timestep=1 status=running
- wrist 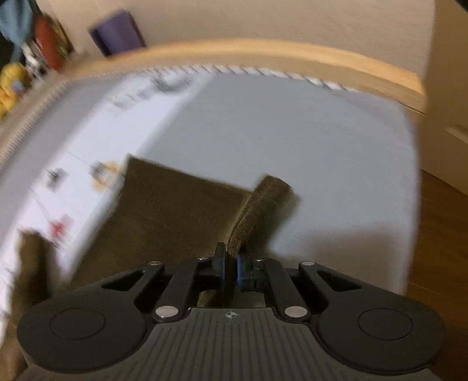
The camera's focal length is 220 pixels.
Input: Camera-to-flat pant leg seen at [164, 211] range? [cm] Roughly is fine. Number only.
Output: 25
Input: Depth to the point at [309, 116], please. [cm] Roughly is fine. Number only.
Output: 28
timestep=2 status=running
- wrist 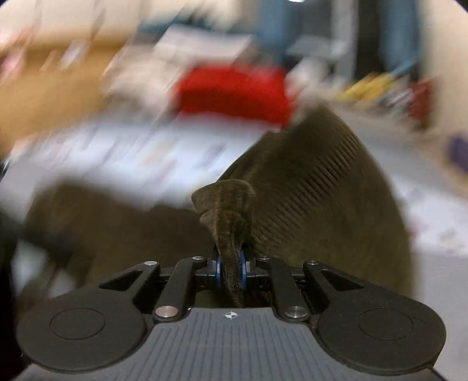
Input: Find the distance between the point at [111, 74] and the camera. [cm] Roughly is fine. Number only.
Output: 109
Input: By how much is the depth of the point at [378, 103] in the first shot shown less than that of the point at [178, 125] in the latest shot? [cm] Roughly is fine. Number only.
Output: 63
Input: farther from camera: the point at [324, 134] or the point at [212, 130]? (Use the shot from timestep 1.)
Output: point at [212, 130]
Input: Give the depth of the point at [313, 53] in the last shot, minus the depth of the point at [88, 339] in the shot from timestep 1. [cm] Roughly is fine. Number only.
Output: 169
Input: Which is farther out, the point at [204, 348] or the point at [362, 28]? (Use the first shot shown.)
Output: point at [362, 28]
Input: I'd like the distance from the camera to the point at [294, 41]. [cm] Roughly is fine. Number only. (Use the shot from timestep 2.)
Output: 174
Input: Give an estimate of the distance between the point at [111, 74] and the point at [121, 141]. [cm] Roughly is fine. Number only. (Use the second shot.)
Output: 78
